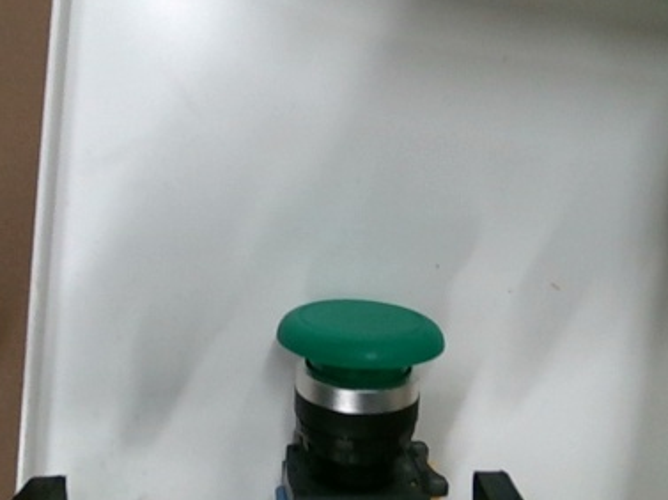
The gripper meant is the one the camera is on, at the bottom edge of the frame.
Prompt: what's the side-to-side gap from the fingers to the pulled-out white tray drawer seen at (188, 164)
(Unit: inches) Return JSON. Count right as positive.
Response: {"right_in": -0.8}

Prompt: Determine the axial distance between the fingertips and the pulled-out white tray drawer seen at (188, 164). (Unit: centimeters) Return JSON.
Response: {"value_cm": 1.6}

